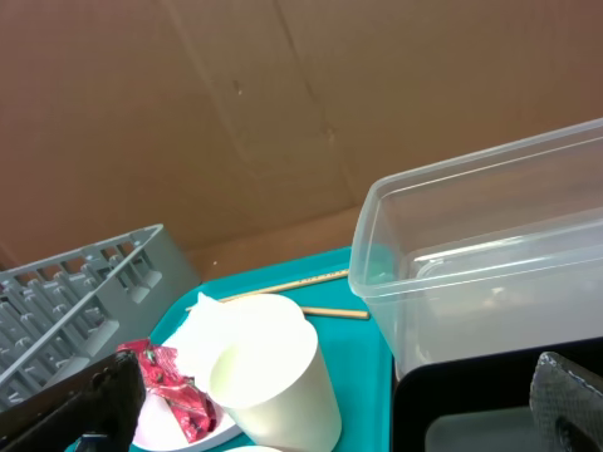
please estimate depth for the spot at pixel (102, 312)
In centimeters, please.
The camera is 46.9 cm from the spot at pixel (102, 312).

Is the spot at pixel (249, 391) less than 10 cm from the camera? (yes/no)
no

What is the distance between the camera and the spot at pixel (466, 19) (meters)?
I'd say 0.479 m.

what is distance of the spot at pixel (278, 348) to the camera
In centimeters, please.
Depth: 27.8 cm.

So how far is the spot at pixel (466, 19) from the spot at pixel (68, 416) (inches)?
Around 21.7 in, point to point.

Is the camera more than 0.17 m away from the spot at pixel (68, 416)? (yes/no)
no

